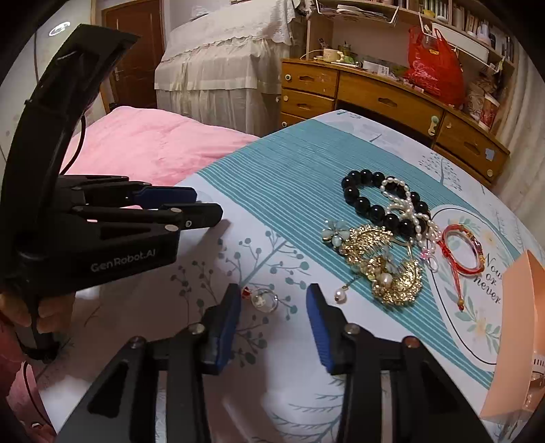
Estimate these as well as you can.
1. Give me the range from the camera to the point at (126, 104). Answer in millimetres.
1911 mm.
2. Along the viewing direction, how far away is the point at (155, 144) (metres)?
0.539 m.
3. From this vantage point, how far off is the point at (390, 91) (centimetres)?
61.6 cm.
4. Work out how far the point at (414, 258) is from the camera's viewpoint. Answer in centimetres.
14.5 cm.
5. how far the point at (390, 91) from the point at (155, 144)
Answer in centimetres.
91.8 cm.
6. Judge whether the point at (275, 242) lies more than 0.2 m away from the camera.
No.
